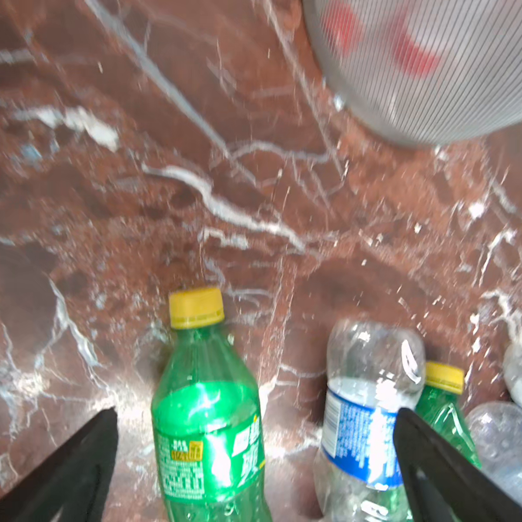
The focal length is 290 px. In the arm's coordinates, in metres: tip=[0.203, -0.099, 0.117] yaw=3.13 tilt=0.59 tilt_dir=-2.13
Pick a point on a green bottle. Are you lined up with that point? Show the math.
Green bottle: pixel (205, 403)
Where the gripper would land: (211, 367)
Error right in the image ≈ -0.005 m
Error up in the image ≈ -0.014 m
Image right, in the arm's axes = (cos(yaw), sin(yaw)) = (cos(3.13), sin(3.13)) = (-1.000, 0.012)
Image up, in the arm's axes = (-sin(yaw), cos(yaw)) = (-0.012, -1.000)
Move = error right × image right + error up × image up = -0.005 × (-1.000, 0.012) + (-0.014) × (-0.012, -1.000) = (0.005, 0.014) m
New position = tip + move = (0.203, -0.099) + (0.005, 0.014) = (0.208, -0.085) m
Length of the move = √(0.005² + 0.014²) = 0.015 m
Lined up (within 0.02 m)? 0.015 < 0.02, so yes
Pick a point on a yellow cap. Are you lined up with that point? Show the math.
Yellow cap: pixel (196, 307)
Where the gripper would land: (211, 367)
Error right in the image ≈ -0.007 m
Error up in the image ≈ 0.029 m
Image right, in the arm's axes = (cos(yaw), sin(yaw)) = (cos(3.13), sin(3.13)) = (-1.000, 0.012)
Image up, in the arm's axes = (-sin(yaw), cos(yaw)) = (-0.012, -1.000)
Move = error right × image right + error up × image up = -0.007 × (-1.000, 0.012) + 0.029 × (-0.012, -1.000) = (0.007, -0.029) m
New position = tip + move = (0.203, -0.099) + (0.007, -0.029) = (0.210, -0.128) m
Length of the move = √(0.007² + (-0.029)²) = 0.030 m
Lined up (within 0.02 m)? 0.030 ≥ 0.02, so no
